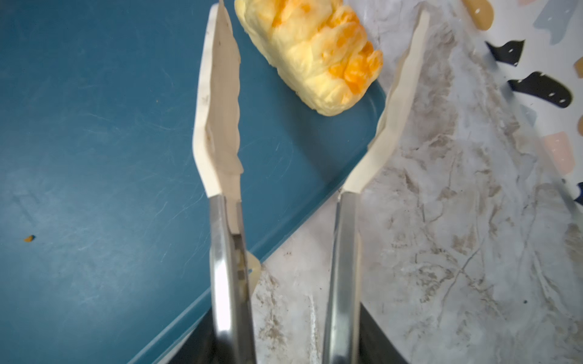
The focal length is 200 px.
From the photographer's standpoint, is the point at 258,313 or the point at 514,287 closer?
the point at 258,313

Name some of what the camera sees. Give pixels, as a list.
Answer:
- small orange crumb (28, 238)

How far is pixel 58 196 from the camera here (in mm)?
136

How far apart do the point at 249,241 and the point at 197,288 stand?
0.163 ft

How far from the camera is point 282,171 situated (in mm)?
167

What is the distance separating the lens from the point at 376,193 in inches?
7.41

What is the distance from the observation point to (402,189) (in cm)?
19.3

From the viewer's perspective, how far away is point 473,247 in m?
0.209

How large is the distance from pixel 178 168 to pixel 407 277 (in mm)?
221

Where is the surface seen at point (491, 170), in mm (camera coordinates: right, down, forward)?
(214, -10, 213)

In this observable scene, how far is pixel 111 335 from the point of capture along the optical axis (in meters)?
0.143

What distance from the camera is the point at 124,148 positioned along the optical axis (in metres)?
0.143

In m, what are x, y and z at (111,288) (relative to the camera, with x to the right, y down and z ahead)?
(-0.123, 0.070, 0.143)

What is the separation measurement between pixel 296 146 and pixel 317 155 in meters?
0.019

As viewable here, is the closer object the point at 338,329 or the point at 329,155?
the point at 338,329

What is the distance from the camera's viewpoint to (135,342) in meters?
0.146

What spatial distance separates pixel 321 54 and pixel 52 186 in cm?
19.4

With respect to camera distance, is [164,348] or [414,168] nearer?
[164,348]
